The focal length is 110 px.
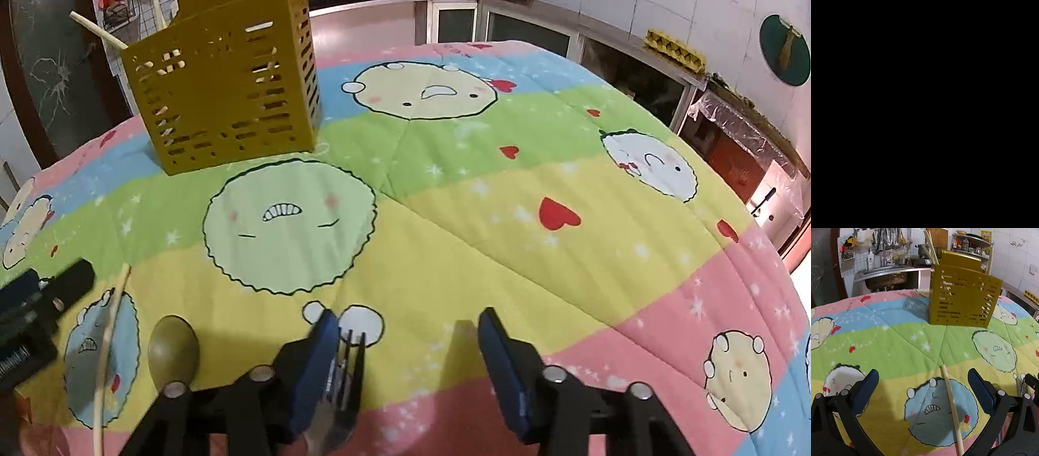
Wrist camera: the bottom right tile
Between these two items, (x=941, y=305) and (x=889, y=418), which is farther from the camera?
(x=941, y=305)

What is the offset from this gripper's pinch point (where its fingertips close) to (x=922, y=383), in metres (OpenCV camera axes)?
(0.000, 0.026, 0.010)

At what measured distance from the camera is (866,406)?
0.358 feet

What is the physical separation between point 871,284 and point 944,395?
42.00 inches

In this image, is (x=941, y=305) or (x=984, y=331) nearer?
(x=941, y=305)

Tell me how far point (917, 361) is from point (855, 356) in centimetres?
11.0

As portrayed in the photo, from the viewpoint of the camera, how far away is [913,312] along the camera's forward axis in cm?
25.5

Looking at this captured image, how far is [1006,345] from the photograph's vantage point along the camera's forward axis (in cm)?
19.8

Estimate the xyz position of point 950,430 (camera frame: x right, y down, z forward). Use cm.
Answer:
(3.1, 10.7, 9.6)

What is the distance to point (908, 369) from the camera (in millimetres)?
156

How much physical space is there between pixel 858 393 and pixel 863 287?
1.156 m

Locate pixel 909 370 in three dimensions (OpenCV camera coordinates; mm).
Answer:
(-23, 42, 155)

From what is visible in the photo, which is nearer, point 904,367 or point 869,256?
point 904,367

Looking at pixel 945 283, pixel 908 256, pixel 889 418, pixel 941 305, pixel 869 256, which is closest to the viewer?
pixel 889 418

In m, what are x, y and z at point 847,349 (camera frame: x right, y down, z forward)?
(-0.146, 0.016, 0.168)

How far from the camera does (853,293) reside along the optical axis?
110.7cm

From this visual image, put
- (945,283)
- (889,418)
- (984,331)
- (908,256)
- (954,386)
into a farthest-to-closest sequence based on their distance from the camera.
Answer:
(908,256), (984,331), (945,283), (954,386), (889,418)

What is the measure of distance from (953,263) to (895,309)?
0.609 feet

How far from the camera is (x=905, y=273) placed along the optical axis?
0.909m

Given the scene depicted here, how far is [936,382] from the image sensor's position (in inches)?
5.66

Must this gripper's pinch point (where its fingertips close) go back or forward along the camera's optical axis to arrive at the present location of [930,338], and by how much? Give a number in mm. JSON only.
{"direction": "forward", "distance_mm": 69}

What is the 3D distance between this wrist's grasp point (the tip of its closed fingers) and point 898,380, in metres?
0.042

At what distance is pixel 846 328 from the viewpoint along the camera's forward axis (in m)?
0.205

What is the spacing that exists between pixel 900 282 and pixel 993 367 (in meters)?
1.075

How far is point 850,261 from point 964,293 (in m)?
1.449

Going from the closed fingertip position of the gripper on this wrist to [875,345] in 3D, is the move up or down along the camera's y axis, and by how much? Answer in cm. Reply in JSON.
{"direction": "up", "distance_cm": 2.6}

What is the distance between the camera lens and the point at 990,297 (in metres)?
0.187
